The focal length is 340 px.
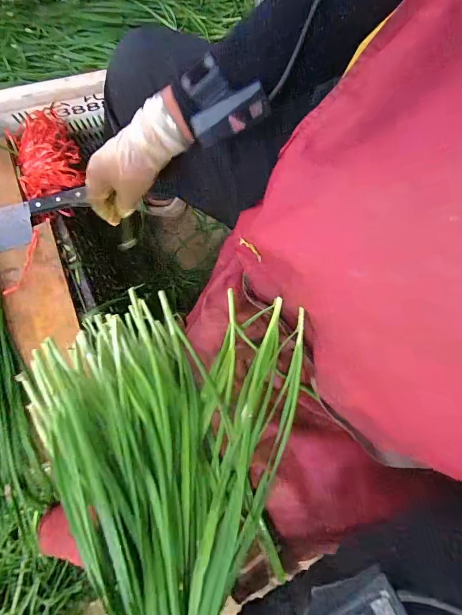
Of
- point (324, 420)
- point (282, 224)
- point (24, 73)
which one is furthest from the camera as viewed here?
point (24, 73)

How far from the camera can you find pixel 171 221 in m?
0.790

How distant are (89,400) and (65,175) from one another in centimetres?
38.6

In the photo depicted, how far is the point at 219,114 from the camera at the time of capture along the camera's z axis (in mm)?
280

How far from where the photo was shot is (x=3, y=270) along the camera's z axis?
0.499 meters

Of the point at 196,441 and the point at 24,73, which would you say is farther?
the point at 24,73

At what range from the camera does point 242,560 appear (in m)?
0.317

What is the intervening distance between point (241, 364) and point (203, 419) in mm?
61

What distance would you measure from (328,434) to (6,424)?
417 mm

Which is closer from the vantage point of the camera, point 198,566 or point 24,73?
point 198,566

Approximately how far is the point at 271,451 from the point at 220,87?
0.330 metres

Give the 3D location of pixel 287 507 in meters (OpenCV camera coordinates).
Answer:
(0.045, 0.165, 0.333)

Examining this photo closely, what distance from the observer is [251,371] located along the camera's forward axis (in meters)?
0.332

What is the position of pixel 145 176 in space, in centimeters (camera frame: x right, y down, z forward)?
(-9.5, -14.7, 35.3)

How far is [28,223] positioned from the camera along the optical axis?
507 millimetres

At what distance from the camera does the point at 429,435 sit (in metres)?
0.215

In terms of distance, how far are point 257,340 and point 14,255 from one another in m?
0.406

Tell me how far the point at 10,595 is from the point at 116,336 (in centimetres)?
60.5

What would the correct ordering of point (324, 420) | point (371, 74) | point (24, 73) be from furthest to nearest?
point (24, 73) → point (324, 420) → point (371, 74)

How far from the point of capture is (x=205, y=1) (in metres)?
0.667

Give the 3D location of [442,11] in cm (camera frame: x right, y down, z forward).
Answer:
(10.2, -14.4, 15.4)

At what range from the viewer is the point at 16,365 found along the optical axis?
0.489 meters

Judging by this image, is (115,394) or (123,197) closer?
(115,394)
